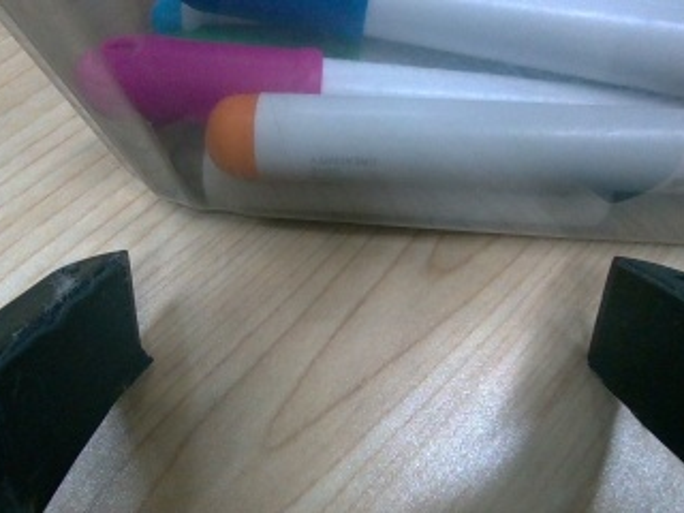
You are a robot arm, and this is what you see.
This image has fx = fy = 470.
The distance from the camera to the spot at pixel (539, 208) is 8.6 centimetres.
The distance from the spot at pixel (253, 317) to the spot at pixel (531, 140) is 6.3 centimetres.
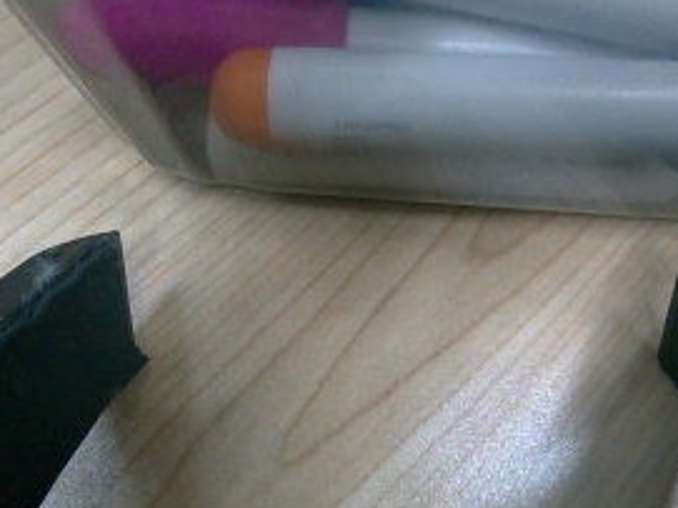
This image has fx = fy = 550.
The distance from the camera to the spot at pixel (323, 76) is 8.1 centimetres.
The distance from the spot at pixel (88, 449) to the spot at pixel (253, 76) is 6.6 centimetres.
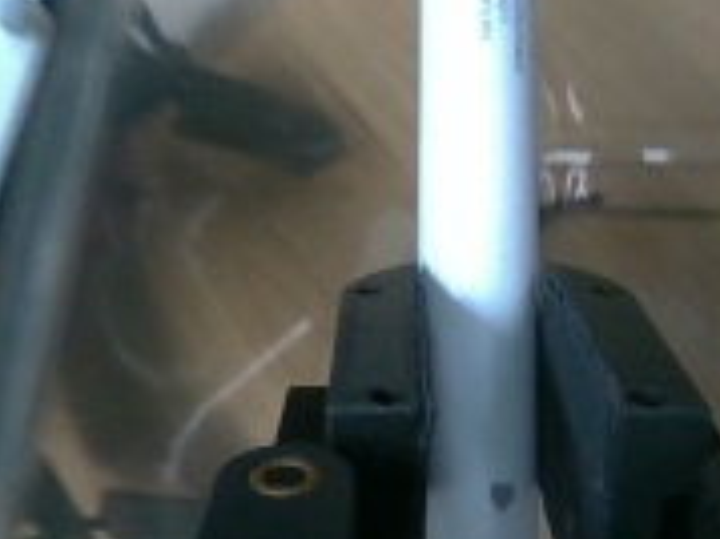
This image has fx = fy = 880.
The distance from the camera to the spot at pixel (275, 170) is 24.8 centimetres.
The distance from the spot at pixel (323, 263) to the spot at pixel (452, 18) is 12.6 centimetres.
